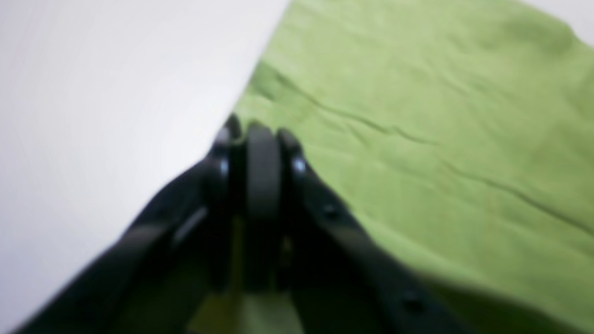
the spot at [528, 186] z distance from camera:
23.4cm
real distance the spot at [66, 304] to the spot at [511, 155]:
24.8cm
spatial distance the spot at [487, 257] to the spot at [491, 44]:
16.6cm
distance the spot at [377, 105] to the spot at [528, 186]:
9.4cm
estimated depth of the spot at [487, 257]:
20.4cm
